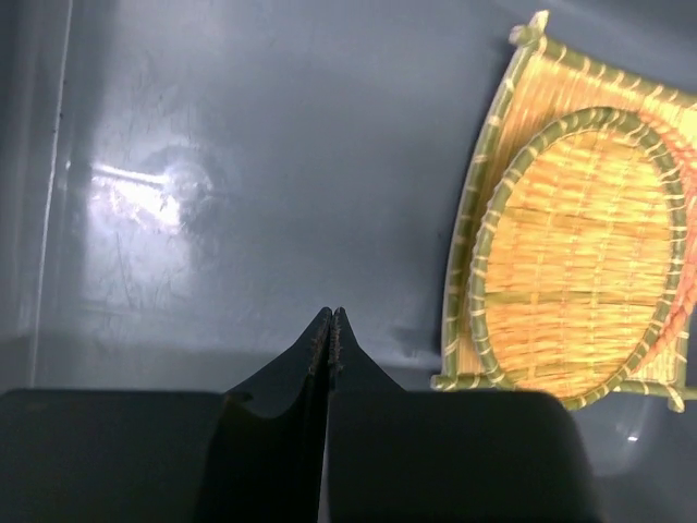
**Question:** Tell me how far into the scene the spot at column 125, row 318 sits, measured from the camera. Give it in cm.
**Answer:** 22.3 centimeters.

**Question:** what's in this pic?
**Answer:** A dark gripper over a grey bin, with woven straw-coloured pieces with green stitched edges, one oval on top of a squarer one, on the right side.

**Question:** Where along the depth axis is the point seen at column 219, row 163, counting from the camera in cm?
**Answer:** 21.9 centimeters.

**Question:** Of the spot at column 559, row 386 and the spot at column 86, row 211, which has the smaller depth?
**Answer:** The spot at column 86, row 211.

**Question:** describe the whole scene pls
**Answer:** It's a view down into a smooth grey bin with a bright light reflection on the left part of its floor. On the right are woven yellow-tan pieces with green bound rims, an oval one lying over a more rectangular one, with some orange-pink showing beside the oval. The gripper's black jaws come in from the bottom edge with their tips close together.

